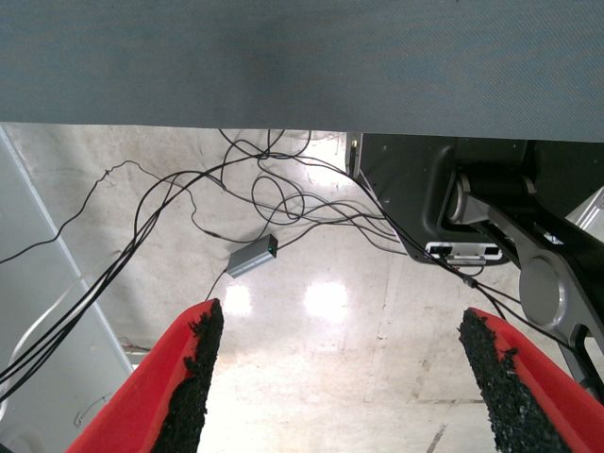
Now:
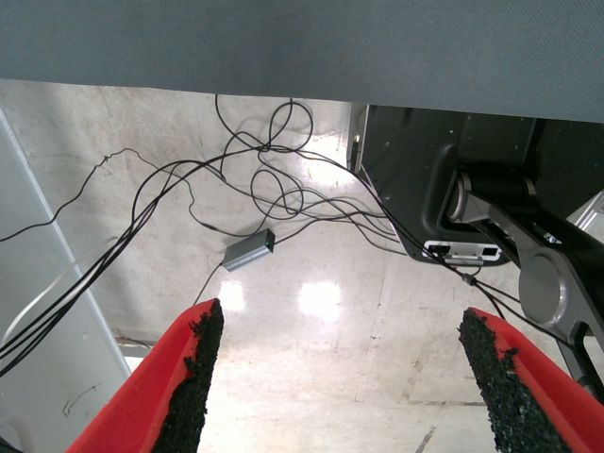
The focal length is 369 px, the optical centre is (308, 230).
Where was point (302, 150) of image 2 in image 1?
[301, 156]
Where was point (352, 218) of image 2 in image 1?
[354, 221]
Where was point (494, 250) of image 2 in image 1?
[496, 249]
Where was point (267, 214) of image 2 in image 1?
[269, 220]
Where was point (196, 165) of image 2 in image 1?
[197, 175]
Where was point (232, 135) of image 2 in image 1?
[231, 144]
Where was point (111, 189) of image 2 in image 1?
[114, 200]
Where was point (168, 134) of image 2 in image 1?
[168, 145]
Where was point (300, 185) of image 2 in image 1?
[301, 190]
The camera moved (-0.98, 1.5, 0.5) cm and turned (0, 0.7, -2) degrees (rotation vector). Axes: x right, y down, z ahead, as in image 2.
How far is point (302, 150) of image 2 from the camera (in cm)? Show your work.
Match in image 1: (301, 156)
Lens distortion: small
With the camera's turn undone = (301, 156) rotated by (0, -0.7, 2) degrees = (299, 156)
Disparity in y = 156 - 150 = 6 px, too small to triangulate
Depth by eye ≈ 118.6 cm
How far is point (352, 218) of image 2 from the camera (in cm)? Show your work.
Match in image 1: (354, 221)
Lens distortion: small
With the camera's turn undone = (354, 221) rotated by (0, -0.7, 2) degrees = (350, 223)
Disparity in y = 223 - 218 = 5 px, too small to triangulate
Depth by eye ≈ 135.9 cm
